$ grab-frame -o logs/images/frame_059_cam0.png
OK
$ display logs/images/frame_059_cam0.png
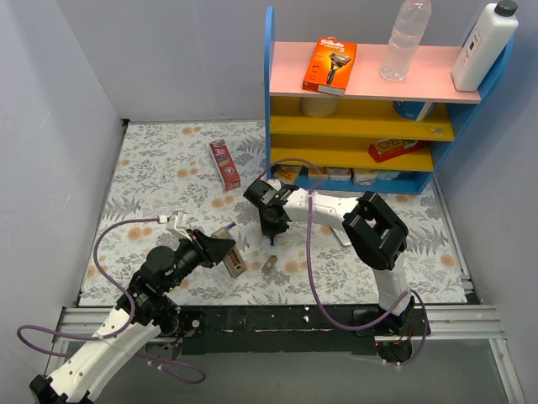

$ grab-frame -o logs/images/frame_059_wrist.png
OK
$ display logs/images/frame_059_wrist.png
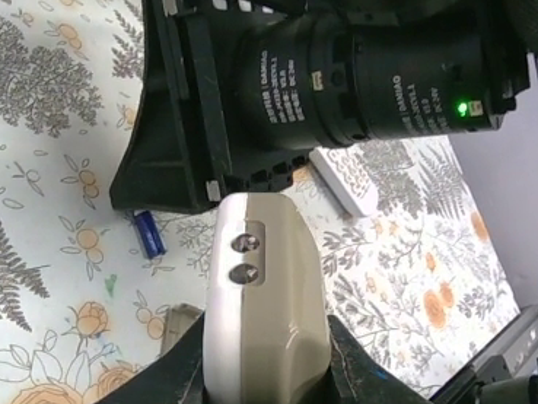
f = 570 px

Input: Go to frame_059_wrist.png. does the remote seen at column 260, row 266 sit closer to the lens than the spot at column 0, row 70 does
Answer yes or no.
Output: yes
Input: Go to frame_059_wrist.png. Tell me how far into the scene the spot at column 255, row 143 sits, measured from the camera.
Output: About 10.2 in.
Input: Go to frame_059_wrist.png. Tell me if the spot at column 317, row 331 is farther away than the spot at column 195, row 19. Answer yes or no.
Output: no
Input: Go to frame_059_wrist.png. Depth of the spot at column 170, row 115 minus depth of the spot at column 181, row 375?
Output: By about 7.0 in.
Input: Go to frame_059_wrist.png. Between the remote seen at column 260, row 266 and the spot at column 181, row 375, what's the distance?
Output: That's roughly 0.9 in.
